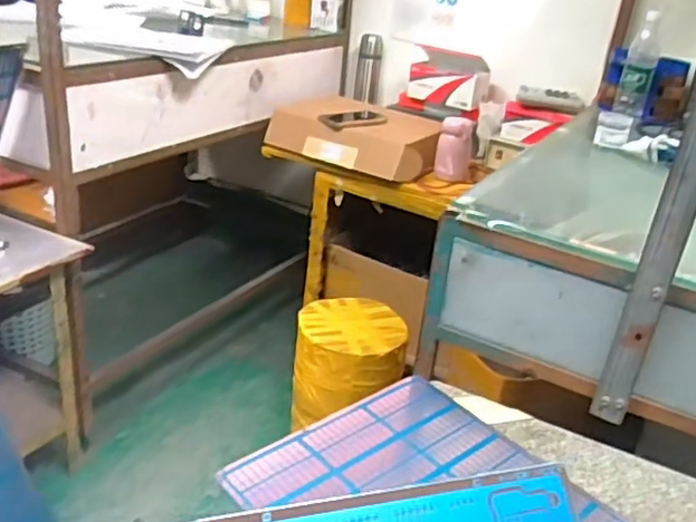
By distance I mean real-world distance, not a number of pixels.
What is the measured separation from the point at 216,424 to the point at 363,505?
4.419 ft

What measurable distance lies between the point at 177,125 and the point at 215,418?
671 millimetres

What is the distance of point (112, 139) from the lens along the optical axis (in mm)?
1258

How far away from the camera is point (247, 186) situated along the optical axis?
7.389 ft

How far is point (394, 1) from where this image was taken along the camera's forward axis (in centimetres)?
172.1

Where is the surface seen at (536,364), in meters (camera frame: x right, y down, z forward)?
(0.236, 0.129, 0.835)

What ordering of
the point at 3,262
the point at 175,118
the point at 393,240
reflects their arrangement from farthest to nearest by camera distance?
the point at 393,240 > the point at 175,118 > the point at 3,262

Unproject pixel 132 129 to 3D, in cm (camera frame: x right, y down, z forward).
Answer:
(-39.6, -24.2, 129.5)

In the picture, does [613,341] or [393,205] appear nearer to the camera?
[613,341]

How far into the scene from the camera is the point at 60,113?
114.0cm

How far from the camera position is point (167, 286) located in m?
2.208

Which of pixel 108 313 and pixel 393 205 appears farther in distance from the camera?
pixel 108 313

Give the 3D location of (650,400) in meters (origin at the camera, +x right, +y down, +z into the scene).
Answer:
(0.369, 0.171, 0.807)

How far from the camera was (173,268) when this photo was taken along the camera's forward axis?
219.7 centimetres

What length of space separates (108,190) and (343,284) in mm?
787

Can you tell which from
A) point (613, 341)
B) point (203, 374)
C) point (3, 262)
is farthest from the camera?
point (203, 374)

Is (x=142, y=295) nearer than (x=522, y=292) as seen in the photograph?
No

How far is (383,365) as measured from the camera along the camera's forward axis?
128.6 centimetres

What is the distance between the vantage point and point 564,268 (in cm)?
78.6

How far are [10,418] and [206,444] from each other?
39.0 cm

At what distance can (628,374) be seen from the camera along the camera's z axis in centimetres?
77.4

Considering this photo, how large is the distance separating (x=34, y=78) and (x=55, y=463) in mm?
733

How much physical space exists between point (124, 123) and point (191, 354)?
2.273 feet
